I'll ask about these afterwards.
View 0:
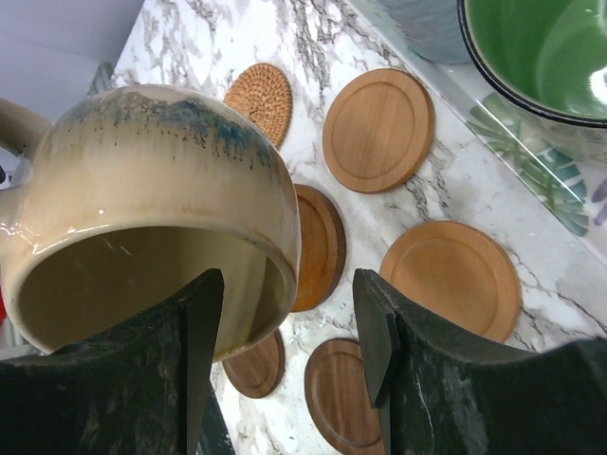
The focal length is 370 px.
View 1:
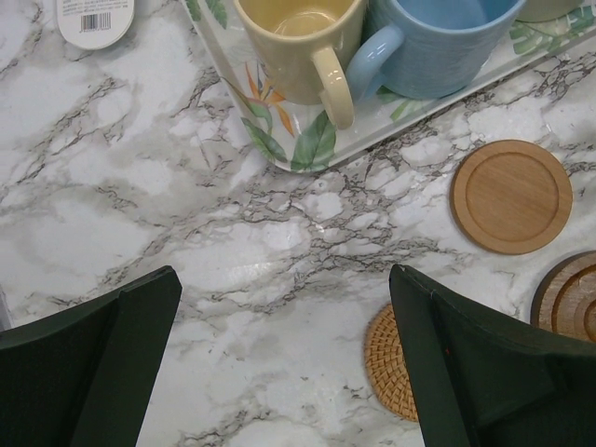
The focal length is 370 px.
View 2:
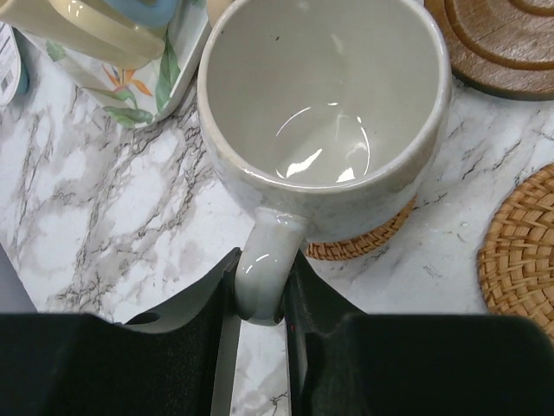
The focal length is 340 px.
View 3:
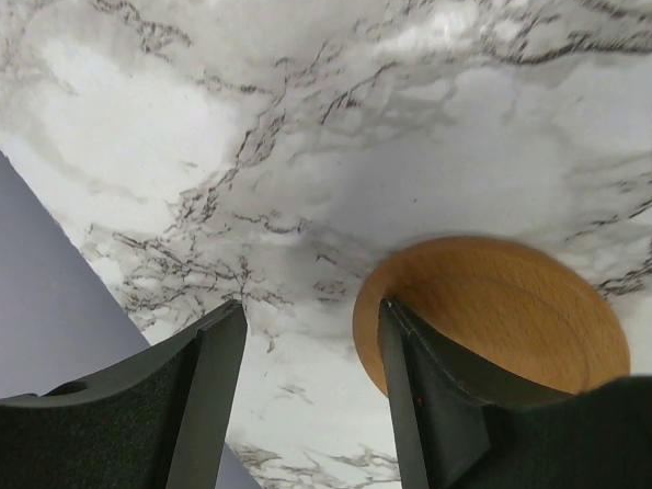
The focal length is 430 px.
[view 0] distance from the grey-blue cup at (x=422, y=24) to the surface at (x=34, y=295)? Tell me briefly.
Approximately 20.5 cm.

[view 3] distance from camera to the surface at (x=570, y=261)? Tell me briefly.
12.2 cm, roughly.

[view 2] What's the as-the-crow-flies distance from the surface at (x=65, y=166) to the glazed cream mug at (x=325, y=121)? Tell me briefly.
Estimated: 29.6 cm.

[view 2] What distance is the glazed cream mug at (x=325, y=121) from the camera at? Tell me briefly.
16.9 cm.

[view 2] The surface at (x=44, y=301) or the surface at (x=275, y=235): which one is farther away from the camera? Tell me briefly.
The more distant is the surface at (x=44, y=301).

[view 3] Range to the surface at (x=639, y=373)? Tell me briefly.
About 12.9 cm.

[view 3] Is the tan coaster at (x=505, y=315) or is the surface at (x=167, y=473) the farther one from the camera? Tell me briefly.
The tan coaster at (x=505, y=315) is more distant.

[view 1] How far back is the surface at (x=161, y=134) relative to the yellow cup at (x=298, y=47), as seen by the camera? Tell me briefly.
The surface at (x=161, y=134) is 10.0 cm farther back.

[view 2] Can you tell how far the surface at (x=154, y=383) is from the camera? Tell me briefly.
The surface at (x=154, y=383) sits about 5.0 cm away.

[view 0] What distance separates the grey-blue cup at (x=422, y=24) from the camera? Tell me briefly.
Around 18.9 cm.

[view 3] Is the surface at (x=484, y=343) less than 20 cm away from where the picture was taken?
yep

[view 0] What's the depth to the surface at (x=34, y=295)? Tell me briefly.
Looks like 11.4 cm.

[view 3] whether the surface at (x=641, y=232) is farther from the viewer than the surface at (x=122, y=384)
yep

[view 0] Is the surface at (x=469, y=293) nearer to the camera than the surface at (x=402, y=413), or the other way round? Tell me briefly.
Looks like the surface at (x=402, y=413).

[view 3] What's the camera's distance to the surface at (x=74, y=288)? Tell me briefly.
It's 26.0 cm away.

